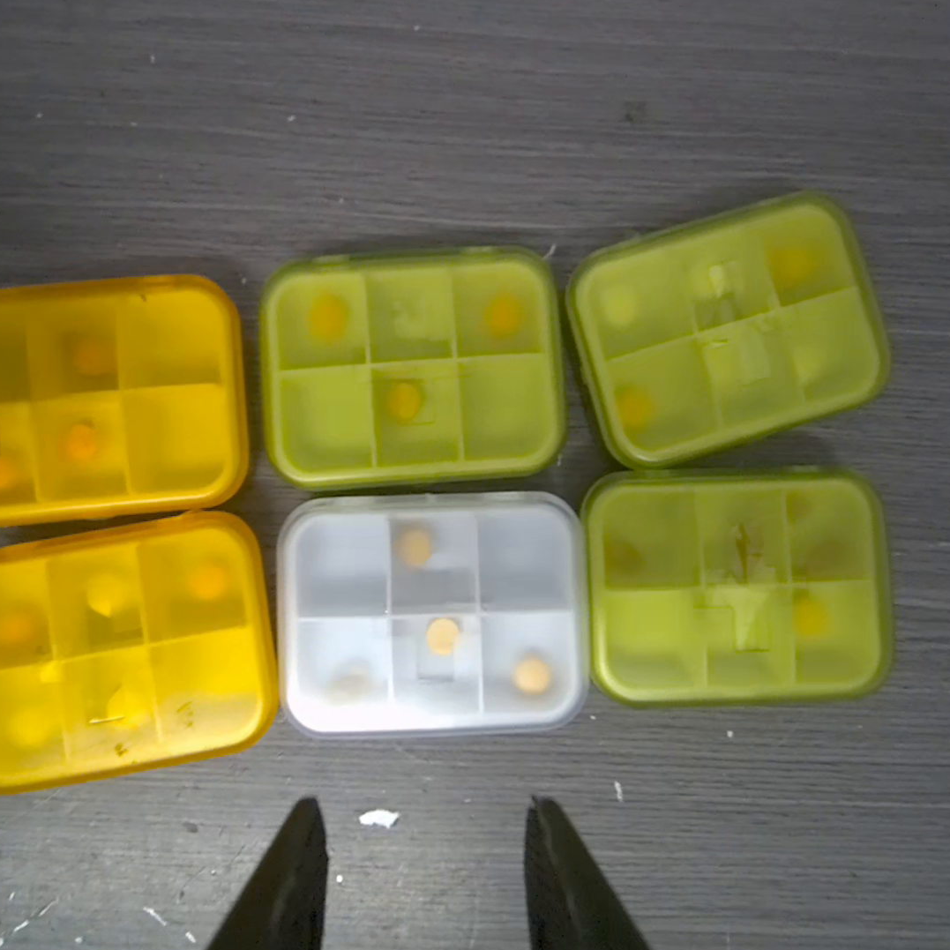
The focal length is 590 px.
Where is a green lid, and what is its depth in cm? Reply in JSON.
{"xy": [741, 573], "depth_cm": 18.1}
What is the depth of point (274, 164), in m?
0.212
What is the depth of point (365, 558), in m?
0.186
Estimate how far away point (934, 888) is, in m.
0.197
